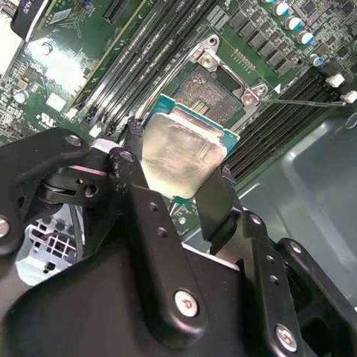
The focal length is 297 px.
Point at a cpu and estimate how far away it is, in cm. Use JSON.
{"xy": [183, 148], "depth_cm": 14.4}
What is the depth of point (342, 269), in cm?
17.5
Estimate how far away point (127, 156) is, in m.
0.115
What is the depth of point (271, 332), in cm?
6.5
